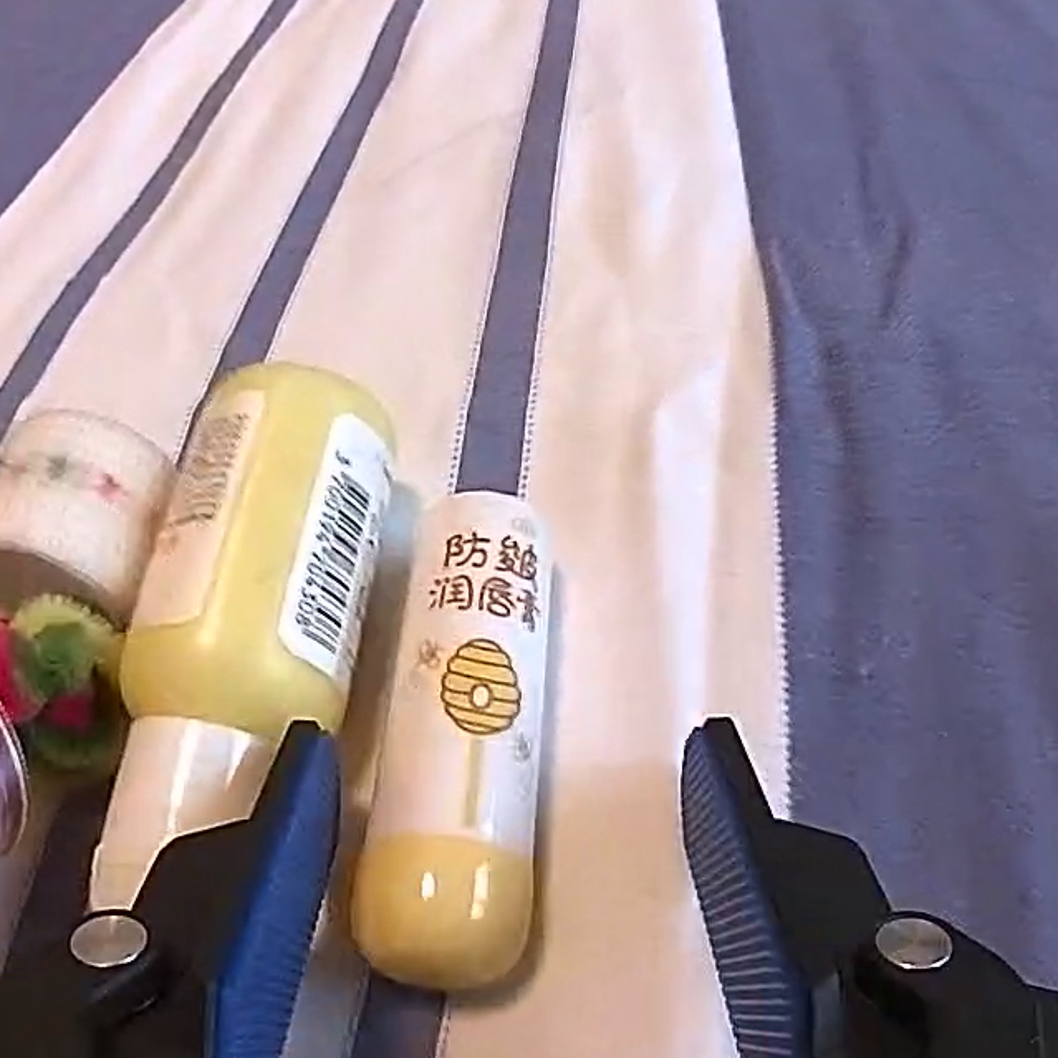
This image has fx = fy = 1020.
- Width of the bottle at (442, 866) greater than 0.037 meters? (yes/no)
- No.
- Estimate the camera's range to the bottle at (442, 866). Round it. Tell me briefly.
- From the viewpoint of this photo, the bottle at (442, 866) is 4 inches away.
